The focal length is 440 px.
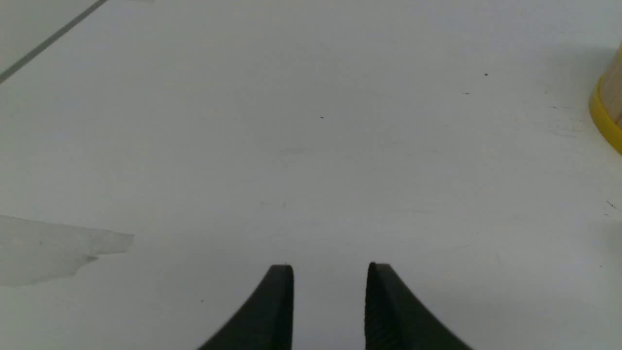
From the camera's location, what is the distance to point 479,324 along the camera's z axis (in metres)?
0.235

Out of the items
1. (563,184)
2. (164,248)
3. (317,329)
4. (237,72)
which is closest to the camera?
(317,329)

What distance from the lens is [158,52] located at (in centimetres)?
42.0

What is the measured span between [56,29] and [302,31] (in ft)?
0.811

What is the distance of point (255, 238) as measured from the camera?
26.5 cm

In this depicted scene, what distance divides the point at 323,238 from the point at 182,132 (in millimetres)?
144

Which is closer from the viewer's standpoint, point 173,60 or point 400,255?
point 400,255

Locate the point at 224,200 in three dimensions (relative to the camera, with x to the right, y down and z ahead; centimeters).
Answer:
(-5.8, 1.3, 28.7)

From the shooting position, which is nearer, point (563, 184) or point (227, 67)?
point (563, 184)

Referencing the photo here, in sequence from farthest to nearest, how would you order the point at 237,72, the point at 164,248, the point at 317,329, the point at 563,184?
the point at 237,72, the point at 563,184, the point at 164,248, the point at 317,329

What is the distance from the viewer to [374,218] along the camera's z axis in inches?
11.22

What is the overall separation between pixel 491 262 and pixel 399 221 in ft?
0.195

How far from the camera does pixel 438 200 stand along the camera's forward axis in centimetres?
30.2

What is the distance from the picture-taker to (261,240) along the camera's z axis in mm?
264

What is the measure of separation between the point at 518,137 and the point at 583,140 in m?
0.057

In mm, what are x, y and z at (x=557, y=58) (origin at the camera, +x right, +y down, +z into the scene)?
(264, -133, 478)

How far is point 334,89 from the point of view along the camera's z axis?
397 mm

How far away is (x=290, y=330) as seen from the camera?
10.4cm

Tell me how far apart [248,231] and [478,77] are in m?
0.292

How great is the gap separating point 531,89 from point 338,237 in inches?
10.87

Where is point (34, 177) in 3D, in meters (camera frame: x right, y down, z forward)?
(-0.182, -0.002, 0.289)

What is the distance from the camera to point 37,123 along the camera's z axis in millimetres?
330
